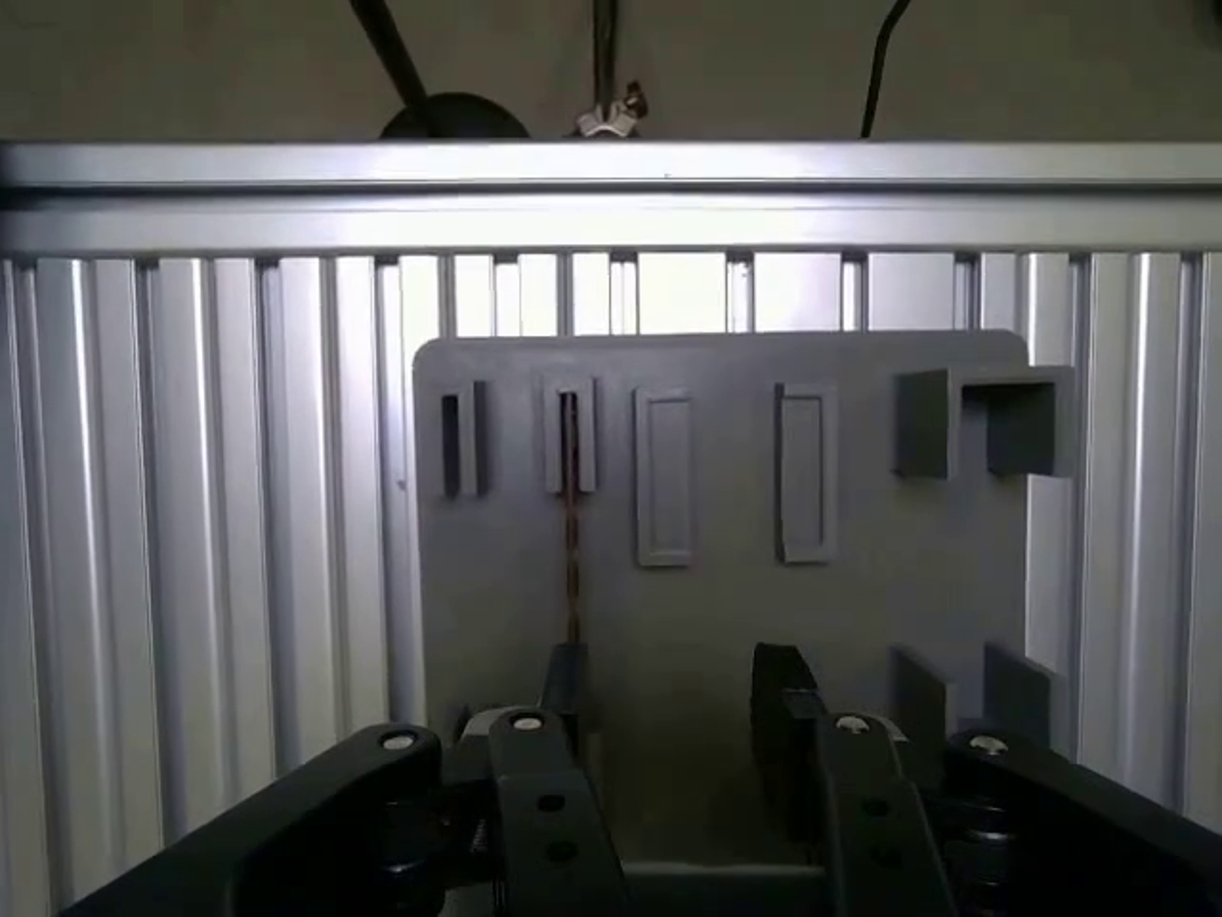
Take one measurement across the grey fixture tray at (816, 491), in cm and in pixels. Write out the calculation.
True size ≈ 20.6 cm
Opposite edges: (425, 604), (1024, 592)
Size in pixels = √((1024 − 425)² + (604 − 592)²) = 599 px
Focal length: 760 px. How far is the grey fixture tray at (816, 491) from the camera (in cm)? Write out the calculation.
Depth = focal length × true size ÷ size in pixels = 760 × 20.6 ÷ 599 = 26.1 cm
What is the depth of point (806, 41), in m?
1.040
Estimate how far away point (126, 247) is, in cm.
25.0
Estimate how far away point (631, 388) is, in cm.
24.8
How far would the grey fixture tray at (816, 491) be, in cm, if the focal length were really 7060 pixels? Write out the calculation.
Depth = focal length × true size ÷ size in pixels = 7060 × 20.6 ÷ 599 = 242.8 cm
